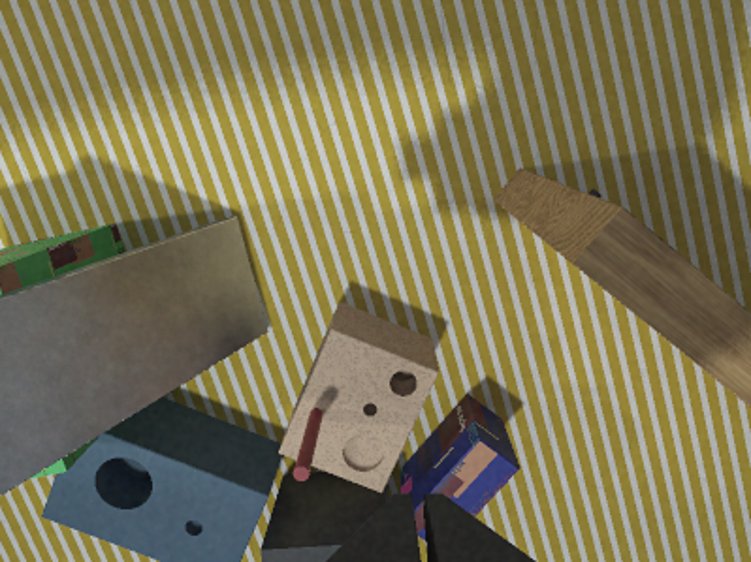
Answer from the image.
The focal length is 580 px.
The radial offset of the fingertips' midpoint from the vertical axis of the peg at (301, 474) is 6.0 centimeters.
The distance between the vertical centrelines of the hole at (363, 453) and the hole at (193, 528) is 8.8 centimeters.
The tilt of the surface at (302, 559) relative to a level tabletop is 0 degrees.
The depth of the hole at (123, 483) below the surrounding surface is 2.4 centimeters.
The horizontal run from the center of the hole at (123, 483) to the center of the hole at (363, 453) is 11.2 centimeters.
